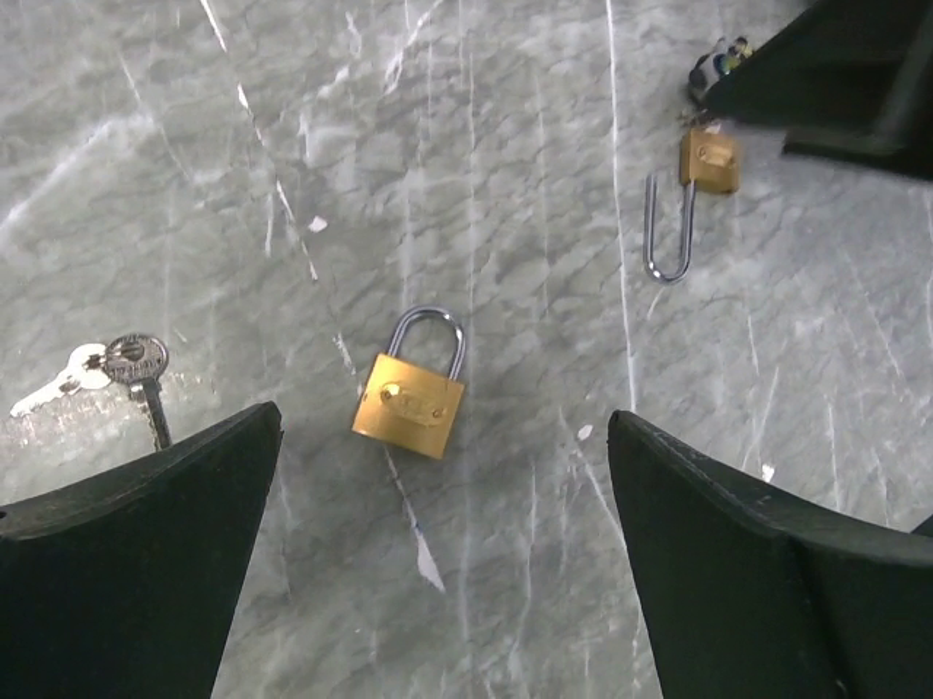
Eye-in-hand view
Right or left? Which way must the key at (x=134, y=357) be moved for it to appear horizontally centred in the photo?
right
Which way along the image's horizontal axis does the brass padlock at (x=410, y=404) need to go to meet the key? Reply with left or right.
left
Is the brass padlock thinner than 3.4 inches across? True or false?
true
